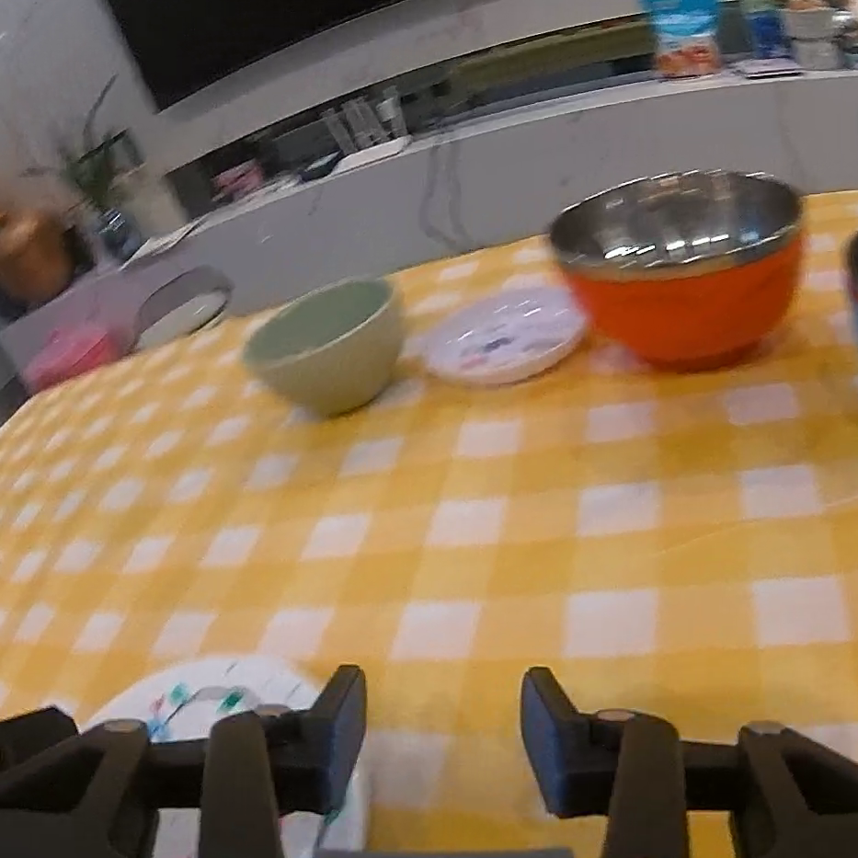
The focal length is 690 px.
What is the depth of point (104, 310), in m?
1.941
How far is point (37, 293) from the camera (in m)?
2.003
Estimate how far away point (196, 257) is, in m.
1.757
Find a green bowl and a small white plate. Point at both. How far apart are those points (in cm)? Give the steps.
Green bowl: at (330, 355), depth ~ 33.4 cm
Small white plate: at (505, 335), depth ~ 38.0 cm
Gap across the image ~ 9.4 cm
Depth gap = 38.0 - 33.4 = 4.6 cm
Total distance = sqrt(gap across the image**2 + depth gap**2) = sqrt(9.4**2 + 4.6**2) = 10.5 cm
